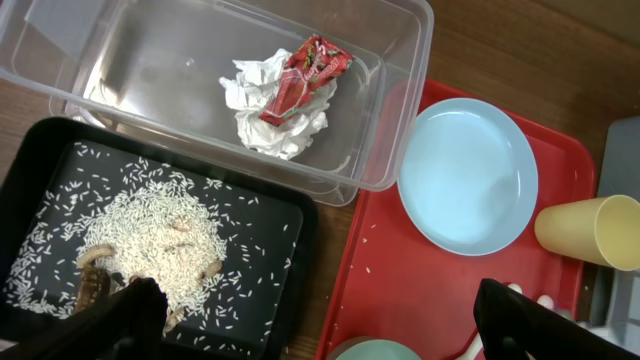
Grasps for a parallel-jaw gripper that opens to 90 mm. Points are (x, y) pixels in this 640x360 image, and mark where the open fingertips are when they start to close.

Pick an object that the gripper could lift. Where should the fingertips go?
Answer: [[73, 283], [118, 282]]

